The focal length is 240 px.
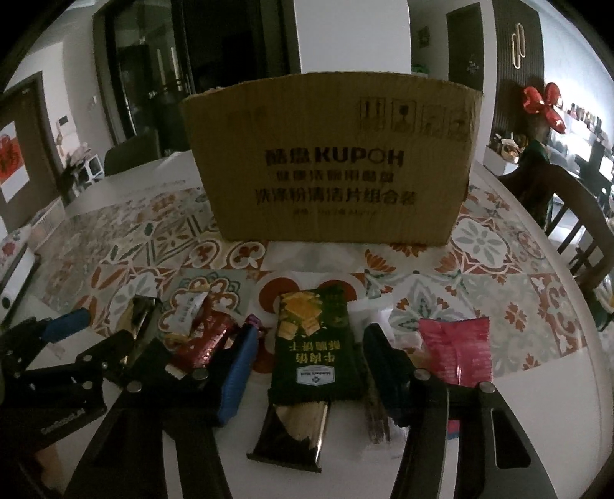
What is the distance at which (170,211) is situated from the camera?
1.028 ft

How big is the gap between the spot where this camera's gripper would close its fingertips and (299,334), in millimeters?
14

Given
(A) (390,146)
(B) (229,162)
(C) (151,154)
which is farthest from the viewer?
(C) (151,154)

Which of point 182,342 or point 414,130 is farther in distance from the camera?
point 182,342

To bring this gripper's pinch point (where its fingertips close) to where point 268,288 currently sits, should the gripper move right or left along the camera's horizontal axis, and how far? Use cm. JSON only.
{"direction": "left", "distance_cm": 3.6}

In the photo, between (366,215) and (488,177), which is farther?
(488,177)

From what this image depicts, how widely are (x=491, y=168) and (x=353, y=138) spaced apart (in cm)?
235.0

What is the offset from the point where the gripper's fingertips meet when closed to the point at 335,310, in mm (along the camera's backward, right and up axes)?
(-27, 16, 6)

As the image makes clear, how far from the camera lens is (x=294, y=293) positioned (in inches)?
6.65

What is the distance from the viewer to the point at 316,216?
0.659 ft

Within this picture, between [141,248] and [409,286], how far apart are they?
315 millimetres

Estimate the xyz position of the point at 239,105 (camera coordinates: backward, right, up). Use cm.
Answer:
(-13.4, -5.0, 11.2)

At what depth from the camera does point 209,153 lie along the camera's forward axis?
16.4cm

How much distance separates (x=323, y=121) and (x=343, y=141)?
0.77 inches

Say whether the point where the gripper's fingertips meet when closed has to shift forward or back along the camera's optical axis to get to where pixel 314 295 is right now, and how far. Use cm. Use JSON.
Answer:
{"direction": "forward", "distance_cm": 3.8}

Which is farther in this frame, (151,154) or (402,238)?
(151,154)

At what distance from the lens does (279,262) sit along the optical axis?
212 mm

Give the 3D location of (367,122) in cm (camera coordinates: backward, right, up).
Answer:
(-13.4, 3.8, 9.5)

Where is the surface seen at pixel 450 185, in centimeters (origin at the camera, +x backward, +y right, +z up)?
(-15.6, 11.0, 6.3)

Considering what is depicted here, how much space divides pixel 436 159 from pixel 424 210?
4.8 centimetres

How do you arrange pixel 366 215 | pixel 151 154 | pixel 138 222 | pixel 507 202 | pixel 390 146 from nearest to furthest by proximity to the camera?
pixel 390 146 → pixel 366 215 → pixel 507 202 → pixel 138 222 → pixel 151 154

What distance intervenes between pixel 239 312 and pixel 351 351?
92mm

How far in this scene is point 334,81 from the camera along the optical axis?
11.6 cm

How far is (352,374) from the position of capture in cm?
11.8

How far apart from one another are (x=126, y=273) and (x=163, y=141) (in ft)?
5.71

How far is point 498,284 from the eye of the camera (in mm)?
168

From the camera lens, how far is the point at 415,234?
0.20m
